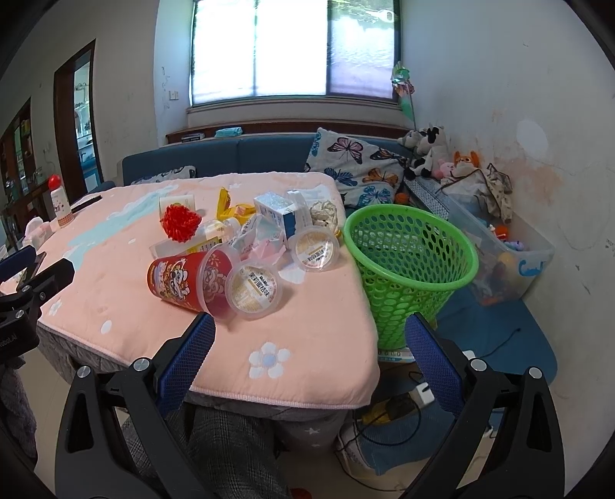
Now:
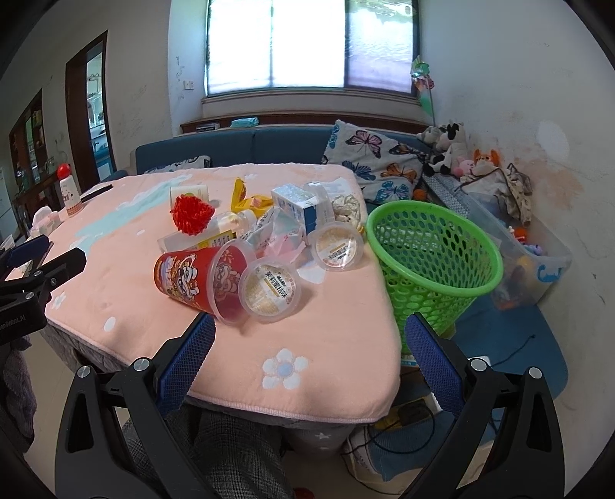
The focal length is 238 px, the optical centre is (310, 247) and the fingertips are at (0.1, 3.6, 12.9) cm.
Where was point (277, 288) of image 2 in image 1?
[260, 287]
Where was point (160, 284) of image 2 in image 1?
[153, 287]
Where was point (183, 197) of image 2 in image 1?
[173, 207]
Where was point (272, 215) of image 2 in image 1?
[254, 221]
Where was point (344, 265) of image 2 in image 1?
[322, 266]
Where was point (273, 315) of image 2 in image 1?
[257, 312]
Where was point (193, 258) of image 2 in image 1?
[183, 261]
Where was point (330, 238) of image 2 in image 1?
[308, 241]
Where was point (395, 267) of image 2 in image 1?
[371, 267]
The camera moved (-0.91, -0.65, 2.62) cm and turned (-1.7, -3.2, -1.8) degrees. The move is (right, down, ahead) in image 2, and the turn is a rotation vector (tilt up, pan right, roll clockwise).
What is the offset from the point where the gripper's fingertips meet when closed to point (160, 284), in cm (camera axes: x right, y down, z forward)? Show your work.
Same point in image 1: (153, 287)
Lens distortion: too large to triangulate
Depth ≈ 23.7 cm
Right of the camera ≈ -17.7 cm
Down from the camera ≈ 4.4 cm
Offset = (right, down, depth) − fingertips = (-17.7, 4.4, 23.7) − (0.1, 3.6, 12.9) = (-17.8, 0.8, 10.8) cm
Is that point where the fingertips would close? no
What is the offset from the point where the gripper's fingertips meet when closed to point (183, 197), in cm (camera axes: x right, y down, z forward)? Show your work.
Same point in image 1: (173, 207)
Lens distortion: too large to triangulate
Depth ≈ 26.5 cm
Right of the camera ≈ -16.0 cm
Down from the camera ≈ -6.3 cm
Offset = (right, down, depth) − fingertips = (-16.0, -6.3, 26.5) − (0.1, 3.6, 12.9) = (-16.1, -9.9, 13.6) cm
Is that point where the fingertips would close? no
